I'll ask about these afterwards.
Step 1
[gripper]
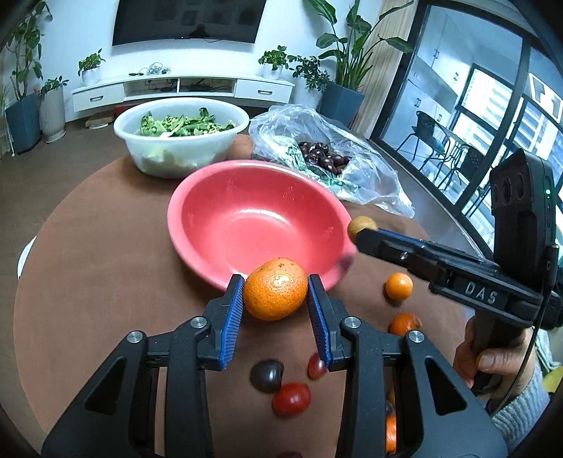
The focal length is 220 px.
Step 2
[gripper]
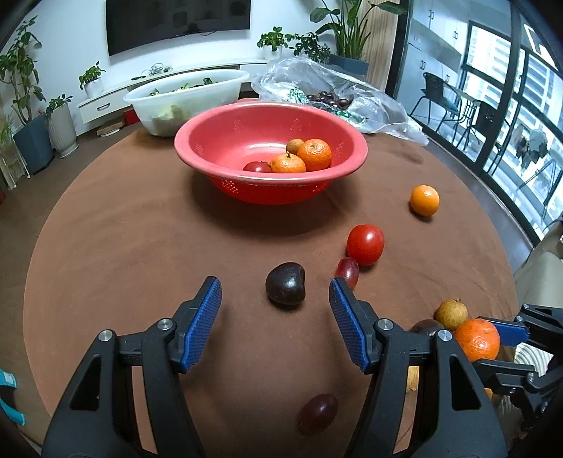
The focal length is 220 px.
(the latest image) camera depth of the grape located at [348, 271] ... 149mm
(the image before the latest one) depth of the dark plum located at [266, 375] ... 140mm
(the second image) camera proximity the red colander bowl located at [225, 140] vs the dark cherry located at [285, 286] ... The dark cherry
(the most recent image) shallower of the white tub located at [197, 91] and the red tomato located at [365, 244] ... The red tomato
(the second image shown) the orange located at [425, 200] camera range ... 198mm
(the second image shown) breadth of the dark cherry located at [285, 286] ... 26mm
